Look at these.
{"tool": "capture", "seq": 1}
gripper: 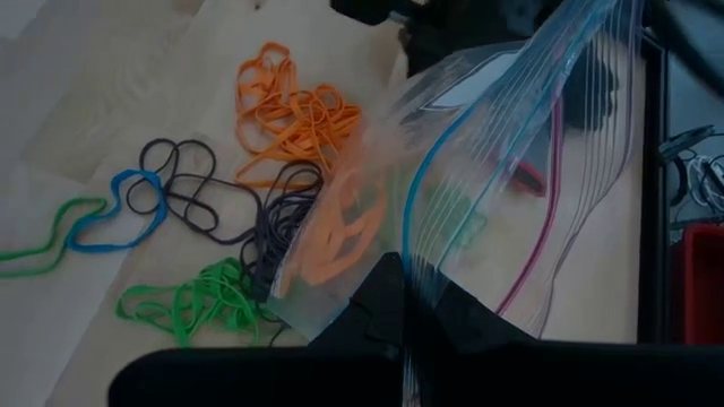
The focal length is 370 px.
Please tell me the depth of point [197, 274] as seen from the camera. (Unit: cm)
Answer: I'd estimate 25.3 centimeters.
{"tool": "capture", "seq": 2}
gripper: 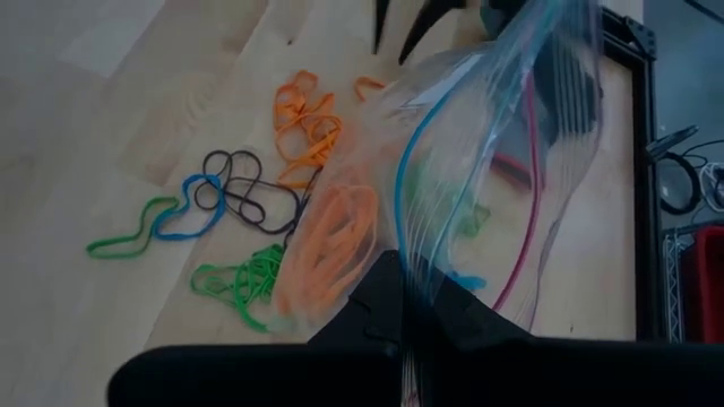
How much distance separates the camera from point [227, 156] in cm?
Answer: It's 33.4 centimeters away.
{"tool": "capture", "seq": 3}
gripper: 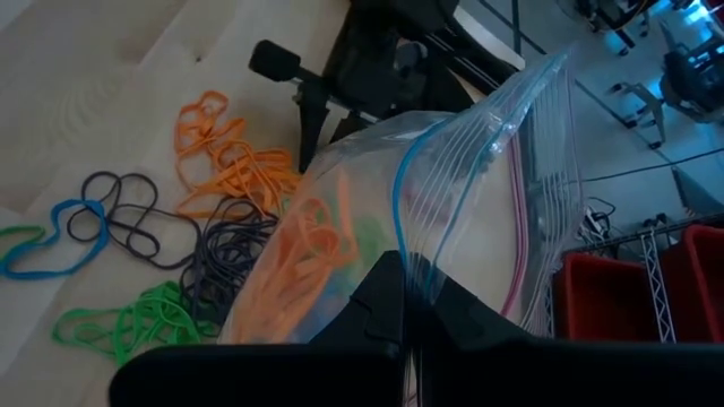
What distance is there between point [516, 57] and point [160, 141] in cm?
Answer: Estimated: 72.6 centimeters.
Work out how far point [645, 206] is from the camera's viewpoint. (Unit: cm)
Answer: Somewhere near 288.5 centimeters.
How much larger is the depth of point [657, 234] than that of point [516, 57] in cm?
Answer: By about 37.7 centimeters.
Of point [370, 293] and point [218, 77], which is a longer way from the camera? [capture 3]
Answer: Point [218, 77] lies farther out.
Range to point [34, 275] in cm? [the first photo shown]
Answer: About 22.1 centimeters from the camera.
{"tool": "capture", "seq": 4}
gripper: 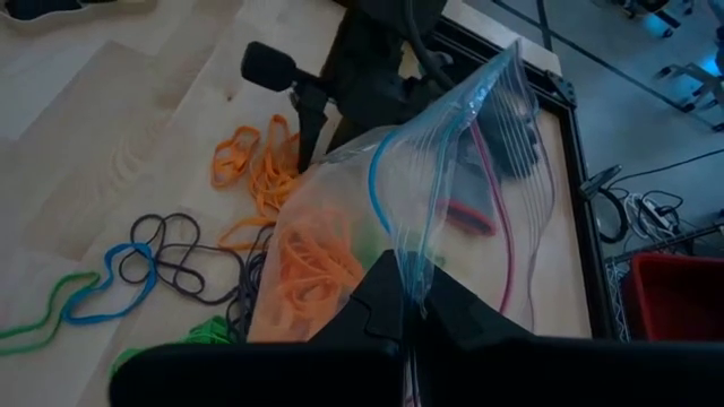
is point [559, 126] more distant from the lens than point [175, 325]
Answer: Yes
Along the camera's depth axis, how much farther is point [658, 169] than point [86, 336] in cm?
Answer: Looks like 218.5 centimeters.
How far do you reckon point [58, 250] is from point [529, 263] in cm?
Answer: 46.5 centimeters or so.
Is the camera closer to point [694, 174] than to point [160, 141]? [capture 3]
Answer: No
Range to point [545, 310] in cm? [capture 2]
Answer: The camera is 38.9 centimeters from point [545, 310].
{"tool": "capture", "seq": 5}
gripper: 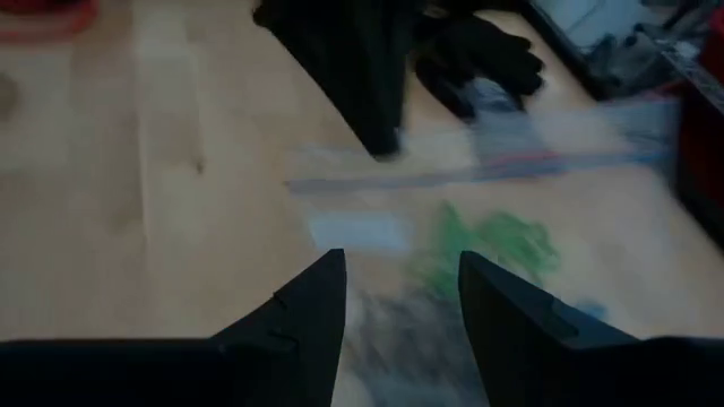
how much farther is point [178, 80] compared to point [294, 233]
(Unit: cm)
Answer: 4.8 centimeters behind.
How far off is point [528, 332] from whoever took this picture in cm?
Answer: Roughly 6.6 centimeters.
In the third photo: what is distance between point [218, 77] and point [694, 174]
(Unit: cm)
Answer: It comes to 445.3 centimeters.
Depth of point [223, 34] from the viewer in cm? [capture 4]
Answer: Somewhere near 41.9 centimeters.
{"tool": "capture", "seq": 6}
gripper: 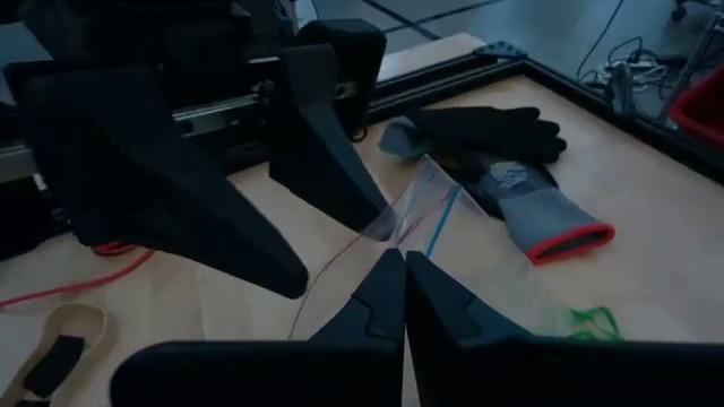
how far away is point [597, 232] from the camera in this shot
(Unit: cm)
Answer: It's 32.7 centimeters away.
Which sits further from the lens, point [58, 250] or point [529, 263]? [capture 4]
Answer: Point [529, 263] is further.
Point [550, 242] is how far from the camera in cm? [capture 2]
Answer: Point [550, 242] sits about 42.1 centimeters away.
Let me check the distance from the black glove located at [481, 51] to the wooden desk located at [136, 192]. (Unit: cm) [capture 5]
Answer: It's about 36.3 centimeters.
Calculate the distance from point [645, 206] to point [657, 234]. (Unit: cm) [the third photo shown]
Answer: roughly 215.9 centimeters
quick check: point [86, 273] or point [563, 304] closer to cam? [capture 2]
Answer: Point [86, 273] sits closer.
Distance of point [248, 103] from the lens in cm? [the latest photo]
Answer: The camera is 14.9 centimeters from point [248, 103].
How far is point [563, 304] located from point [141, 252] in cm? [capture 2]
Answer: It's about 41.5 centimeters.
